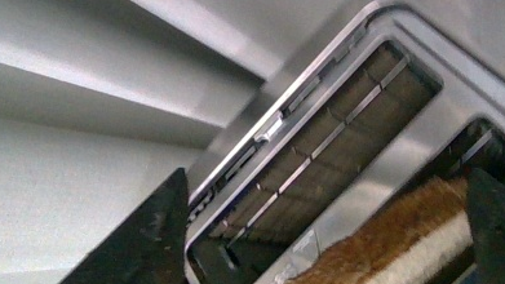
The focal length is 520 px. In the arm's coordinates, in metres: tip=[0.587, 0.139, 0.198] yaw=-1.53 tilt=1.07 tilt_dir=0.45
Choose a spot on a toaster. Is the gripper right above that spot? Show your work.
Toaster: at (460, 63)
Spot straight below the gripper: (474, 233)
Gap right in the picture ≈ 0.003 m
Gap up in the picture ≈ 0.065 m
Picture right, in the arm's axes = (cos(yaw), sin(yaw)) = (cos(-1.53), sin(-1.53)) = (0.041, -0.999)
Picture up, in the arm's axes = (-sin(yaw), cos(yaw)) = (0.999, 0.041)
Move = gap right · picture right + gap up · picture up = 0.003 · (0.041, -0.999) + 0.065 · (0.999, 0.041) = (0.065, 0.000) m
Target = tip + move = (0.587, 0.139) + (0.065, 0.000) = (0.652, 0.139) m
Length of the move = √(0.065² + 0.000²) = 0.065 m
Lined up (within 0.02 m)? 0.065 ≥ 0.02, so no
